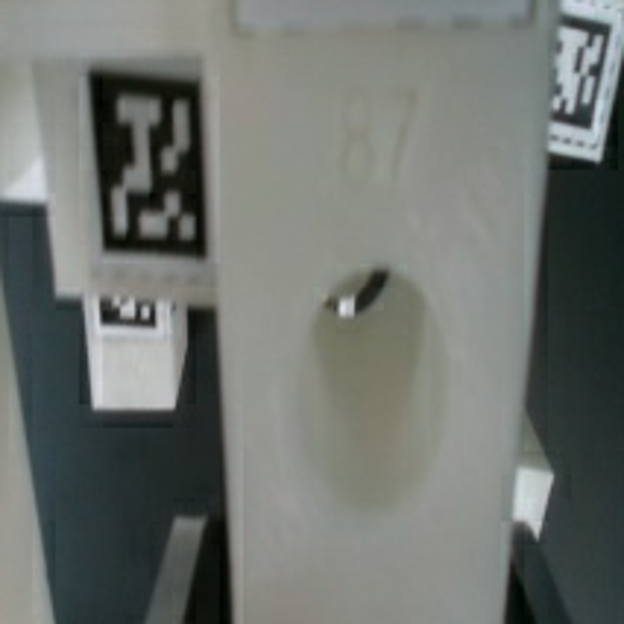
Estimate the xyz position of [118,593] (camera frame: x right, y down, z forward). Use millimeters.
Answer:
(-100, 82, 243)

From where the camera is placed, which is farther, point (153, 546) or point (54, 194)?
point (153, 546)

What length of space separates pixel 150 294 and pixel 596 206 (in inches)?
7.44

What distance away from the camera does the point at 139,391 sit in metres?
0.177

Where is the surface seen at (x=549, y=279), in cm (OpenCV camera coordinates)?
(10.5, -0.8, 20.4)

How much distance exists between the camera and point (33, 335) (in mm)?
209

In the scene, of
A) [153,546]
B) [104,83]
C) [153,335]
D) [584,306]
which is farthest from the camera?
[153,546]

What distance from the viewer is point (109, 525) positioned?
0.233m

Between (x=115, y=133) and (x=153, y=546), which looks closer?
(x=115, y=133)

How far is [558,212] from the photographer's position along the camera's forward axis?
0.197 metres

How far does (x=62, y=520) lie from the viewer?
0.232m

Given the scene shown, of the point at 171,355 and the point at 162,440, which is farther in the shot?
the point at 162,440

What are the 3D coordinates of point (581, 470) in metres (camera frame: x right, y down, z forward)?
(0.133, 0.044, 0.229)

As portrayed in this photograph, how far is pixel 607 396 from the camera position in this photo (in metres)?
0.219

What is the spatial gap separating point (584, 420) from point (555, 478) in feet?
0.071

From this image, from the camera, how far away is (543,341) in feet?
0.694

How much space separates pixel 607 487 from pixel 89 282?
24.4cm

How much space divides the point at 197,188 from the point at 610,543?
249 mm

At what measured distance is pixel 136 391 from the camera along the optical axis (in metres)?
0.177

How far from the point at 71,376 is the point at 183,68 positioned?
167mm

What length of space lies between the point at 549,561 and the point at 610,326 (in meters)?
0.077

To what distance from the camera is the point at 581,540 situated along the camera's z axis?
239 mm

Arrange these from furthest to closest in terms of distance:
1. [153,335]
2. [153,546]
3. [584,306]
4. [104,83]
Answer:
[153,546]
[584,306]
[153,335]
[104,83]
